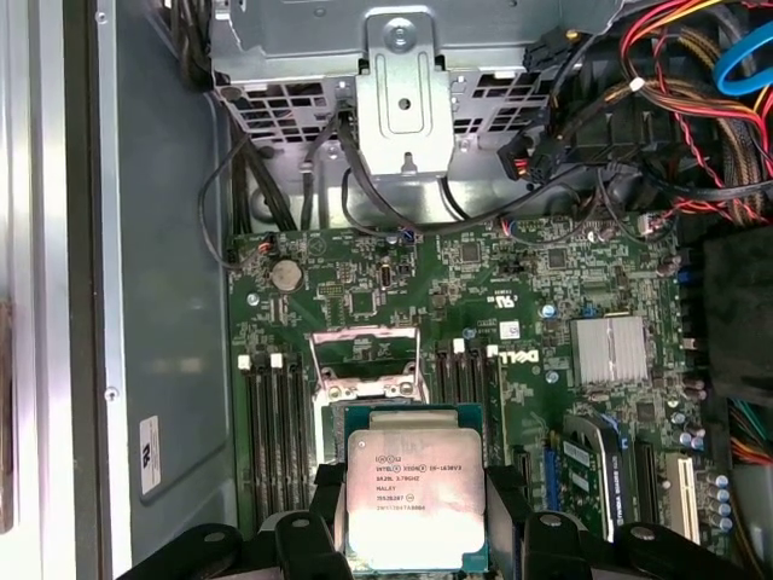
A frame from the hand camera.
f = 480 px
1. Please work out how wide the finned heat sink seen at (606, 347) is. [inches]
1.8 inches or so.
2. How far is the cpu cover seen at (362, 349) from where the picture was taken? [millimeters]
316 millimeters.
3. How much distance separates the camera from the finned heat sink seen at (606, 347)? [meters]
Close to 0.310 meters.
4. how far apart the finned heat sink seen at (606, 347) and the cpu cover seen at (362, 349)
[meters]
Around 0.159 meters.
